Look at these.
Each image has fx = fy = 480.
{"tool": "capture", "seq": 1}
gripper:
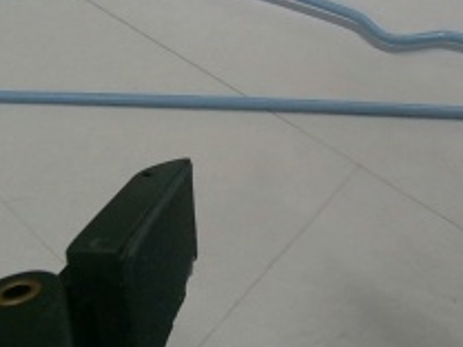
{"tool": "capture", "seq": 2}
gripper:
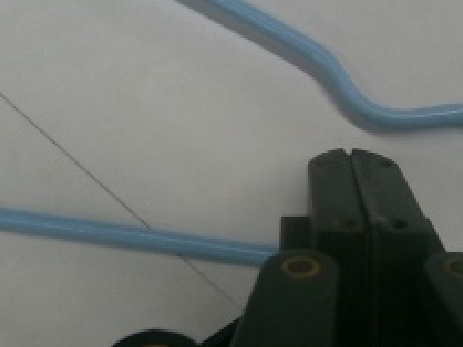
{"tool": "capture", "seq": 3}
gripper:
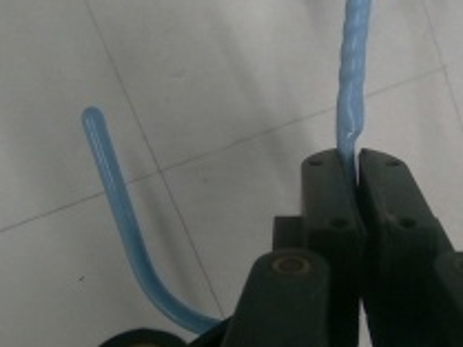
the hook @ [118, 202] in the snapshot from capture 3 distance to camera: 0.158 m
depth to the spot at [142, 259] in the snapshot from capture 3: 0.161 m
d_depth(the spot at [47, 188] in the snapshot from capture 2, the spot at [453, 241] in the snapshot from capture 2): 0.022 m
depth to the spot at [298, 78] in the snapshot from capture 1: 0.199 m
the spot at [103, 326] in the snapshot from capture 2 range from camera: 0.115 m
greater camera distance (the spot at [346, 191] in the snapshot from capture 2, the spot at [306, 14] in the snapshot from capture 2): The spot at [306, 14] in the snapshot from capture 2
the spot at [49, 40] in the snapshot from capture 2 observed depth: 0.135 m
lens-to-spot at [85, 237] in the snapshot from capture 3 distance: 0.163 m
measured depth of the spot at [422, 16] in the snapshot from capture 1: 0.204 m
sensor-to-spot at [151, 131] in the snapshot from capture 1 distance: 0.200 m
